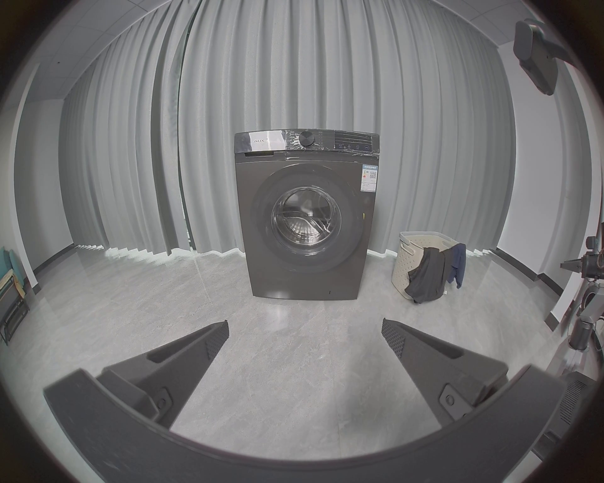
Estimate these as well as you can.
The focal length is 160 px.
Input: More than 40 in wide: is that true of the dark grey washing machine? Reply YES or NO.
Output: NO
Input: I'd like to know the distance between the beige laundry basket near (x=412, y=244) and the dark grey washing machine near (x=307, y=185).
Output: That's roughly 25.1 in.
